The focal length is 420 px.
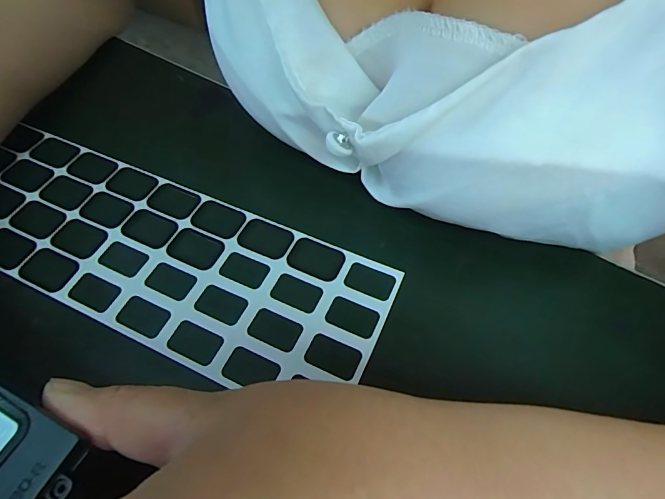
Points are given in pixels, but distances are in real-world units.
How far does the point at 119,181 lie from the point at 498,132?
0.185m

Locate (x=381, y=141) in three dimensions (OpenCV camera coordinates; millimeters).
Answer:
(18, -40, 155)

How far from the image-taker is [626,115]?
0.122 meters

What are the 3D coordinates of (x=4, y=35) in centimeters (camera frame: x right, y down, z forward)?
(-16.8, -10.9, 21.7)

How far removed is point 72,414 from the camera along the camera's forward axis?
0.358 ft

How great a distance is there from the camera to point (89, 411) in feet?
0.358

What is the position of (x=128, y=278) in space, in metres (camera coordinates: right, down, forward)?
(-0.090, 0.013, 0.186)

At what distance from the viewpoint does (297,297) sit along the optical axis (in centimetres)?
18.2

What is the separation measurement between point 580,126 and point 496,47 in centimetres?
3.5

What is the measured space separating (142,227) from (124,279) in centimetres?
2.9

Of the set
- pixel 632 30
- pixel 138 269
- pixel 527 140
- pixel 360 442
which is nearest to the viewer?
pixel 360 442

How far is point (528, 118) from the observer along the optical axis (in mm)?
130

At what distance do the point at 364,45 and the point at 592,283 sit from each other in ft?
0.486

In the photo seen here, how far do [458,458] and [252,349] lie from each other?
99mm

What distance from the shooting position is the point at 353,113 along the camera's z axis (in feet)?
0.582

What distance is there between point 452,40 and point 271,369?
132 mm

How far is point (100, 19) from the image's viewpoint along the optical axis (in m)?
0.270

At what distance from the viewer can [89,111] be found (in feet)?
0.833

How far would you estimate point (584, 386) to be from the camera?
0.191 m

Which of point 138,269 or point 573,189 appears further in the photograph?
point 138,269

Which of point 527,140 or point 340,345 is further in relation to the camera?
point 340,345

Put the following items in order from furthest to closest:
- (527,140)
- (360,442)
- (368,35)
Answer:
(368,35) > (527,140) > (360,442)
